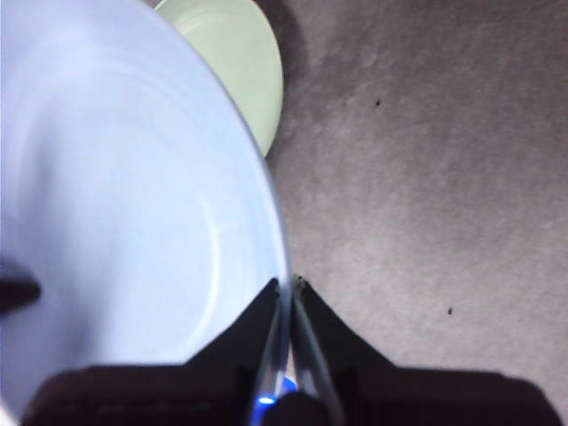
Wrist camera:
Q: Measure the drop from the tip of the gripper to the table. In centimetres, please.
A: 19.5
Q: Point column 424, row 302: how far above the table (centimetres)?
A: 0.0
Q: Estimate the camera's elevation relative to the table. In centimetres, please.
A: 30.8
